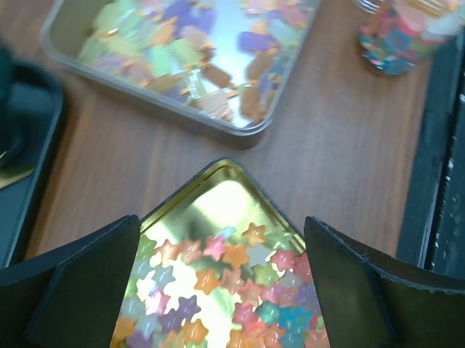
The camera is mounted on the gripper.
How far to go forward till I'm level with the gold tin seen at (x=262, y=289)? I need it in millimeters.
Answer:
7 mm
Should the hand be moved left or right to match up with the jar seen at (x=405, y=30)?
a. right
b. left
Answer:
a
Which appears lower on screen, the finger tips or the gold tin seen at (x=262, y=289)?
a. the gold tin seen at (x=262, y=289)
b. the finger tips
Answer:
a
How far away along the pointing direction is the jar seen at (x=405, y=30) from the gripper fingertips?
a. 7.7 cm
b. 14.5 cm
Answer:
b
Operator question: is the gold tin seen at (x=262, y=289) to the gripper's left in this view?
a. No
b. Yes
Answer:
a
